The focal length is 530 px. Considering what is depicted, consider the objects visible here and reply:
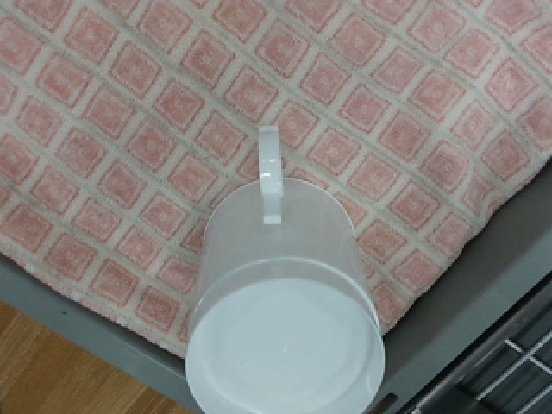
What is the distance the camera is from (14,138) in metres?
0.232

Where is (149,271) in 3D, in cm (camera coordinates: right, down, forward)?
(-6.4, 3.1, 24.8)

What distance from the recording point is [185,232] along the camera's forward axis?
0.782ft

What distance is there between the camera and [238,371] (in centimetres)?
18.1

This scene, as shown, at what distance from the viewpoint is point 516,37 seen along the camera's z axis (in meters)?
0.215

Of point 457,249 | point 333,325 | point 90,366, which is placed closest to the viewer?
point 333,325

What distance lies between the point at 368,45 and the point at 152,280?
0.468 ft

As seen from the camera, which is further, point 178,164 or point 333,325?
point 178,164

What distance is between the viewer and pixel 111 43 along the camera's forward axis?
0.219 meters

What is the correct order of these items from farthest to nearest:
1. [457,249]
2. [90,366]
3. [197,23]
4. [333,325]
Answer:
[90,366] → [457,249] → [197,23] → [333,325]

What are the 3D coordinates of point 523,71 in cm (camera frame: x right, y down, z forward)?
(9.8, -5.5, 21.9)

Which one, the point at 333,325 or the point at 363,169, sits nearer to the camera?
the point at 333,325

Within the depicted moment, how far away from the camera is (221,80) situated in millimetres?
216

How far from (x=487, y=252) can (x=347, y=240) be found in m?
0.070

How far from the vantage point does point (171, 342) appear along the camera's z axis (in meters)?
0.244

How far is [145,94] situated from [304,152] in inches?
2.82

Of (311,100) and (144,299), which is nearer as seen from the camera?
(311,100)

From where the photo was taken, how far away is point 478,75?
8.66 inches

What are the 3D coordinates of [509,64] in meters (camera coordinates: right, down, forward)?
(0.093, -0.058, 0.219)

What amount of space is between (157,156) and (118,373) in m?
0.232

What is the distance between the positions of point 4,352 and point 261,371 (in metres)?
0.290

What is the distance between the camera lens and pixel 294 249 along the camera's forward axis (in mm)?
175

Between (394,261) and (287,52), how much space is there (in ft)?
0.344
